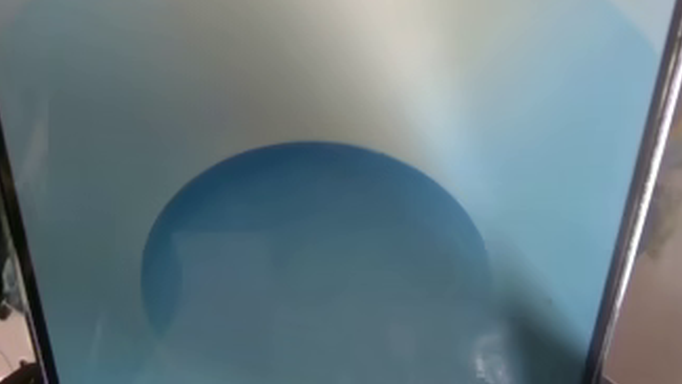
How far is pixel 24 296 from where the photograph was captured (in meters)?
0.08

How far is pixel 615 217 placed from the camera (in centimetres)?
7.4

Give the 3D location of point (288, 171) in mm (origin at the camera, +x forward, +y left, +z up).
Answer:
(71, 6, 2)

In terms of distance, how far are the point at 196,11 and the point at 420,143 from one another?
26 millimetres

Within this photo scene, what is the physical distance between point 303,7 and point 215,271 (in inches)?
1.24

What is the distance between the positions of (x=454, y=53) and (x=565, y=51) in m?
0.01

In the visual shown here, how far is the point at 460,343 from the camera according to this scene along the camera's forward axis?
0.270ft

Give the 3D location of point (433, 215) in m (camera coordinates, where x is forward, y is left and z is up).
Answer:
(0.074, -0.010, -0.002)

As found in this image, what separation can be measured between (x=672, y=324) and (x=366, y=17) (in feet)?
10.65

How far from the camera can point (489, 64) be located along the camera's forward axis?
0.07 m

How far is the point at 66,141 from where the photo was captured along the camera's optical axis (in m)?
0.07

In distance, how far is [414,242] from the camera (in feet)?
0.25

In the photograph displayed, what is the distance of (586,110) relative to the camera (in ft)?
0.23

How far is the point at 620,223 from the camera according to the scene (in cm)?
7.5

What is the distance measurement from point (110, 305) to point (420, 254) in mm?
36

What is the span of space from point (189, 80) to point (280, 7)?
0.01 m

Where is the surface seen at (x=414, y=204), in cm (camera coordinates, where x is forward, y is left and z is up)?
(7.3, -0.8, -0.1)

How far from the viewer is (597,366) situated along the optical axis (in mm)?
84
